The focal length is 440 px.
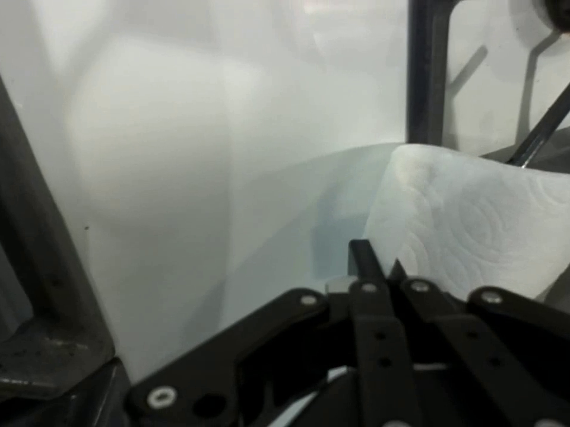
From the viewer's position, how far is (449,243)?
0.548ft

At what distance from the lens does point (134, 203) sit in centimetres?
15.7

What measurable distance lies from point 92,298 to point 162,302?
26 mm

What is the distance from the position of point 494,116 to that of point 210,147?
0.184 m

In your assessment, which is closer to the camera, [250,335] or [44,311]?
[250,335]

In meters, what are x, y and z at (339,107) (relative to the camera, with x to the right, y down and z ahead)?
(0.022, -0.043, 0.176)

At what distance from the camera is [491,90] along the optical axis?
0.248 metres

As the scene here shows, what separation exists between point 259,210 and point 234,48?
6.3 centimetres

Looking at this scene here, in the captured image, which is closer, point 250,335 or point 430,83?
point 250,335

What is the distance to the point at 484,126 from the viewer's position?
0.845ft

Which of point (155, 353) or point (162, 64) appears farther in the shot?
point (155, 353)

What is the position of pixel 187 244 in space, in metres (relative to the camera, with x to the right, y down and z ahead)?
(-0.038, 0.012, 0.172)

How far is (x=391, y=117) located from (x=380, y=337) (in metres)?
0.117

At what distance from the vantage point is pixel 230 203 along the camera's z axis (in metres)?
0.172

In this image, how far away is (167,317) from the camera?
18.1 centimetres

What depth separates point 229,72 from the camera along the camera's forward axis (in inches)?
5.99

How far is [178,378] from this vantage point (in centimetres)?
9.2
